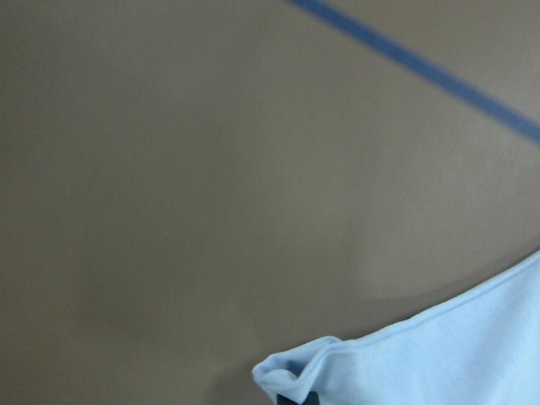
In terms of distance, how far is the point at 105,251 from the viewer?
0.583 feet

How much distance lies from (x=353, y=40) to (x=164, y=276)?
148mm

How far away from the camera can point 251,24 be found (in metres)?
0.197

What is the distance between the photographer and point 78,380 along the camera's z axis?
16.8cm

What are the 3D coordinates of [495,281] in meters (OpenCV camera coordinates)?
(0.105, 0.036, 0.182)

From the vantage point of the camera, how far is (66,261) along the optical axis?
0.578 feet

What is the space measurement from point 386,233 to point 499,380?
0.270ft

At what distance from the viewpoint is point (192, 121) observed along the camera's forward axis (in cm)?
18.9

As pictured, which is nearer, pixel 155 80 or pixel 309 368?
pixel 309 368

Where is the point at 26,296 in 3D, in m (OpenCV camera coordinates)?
(-0.108, 0.041, 0.173)

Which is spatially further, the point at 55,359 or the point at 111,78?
the point at 111,78

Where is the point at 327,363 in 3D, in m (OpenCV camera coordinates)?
(0.025, 0.070, 0.173)

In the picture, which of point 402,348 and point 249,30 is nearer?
point 402,348

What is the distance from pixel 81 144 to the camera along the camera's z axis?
18.5 cm

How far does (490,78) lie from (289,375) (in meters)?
0.174

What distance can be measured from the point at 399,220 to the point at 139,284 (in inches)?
4.85

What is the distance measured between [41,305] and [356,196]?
0.150m

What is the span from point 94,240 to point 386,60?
6.50 inches

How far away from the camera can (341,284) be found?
180 mm

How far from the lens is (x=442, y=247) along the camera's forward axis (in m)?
0.184

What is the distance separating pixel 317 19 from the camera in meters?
0.199
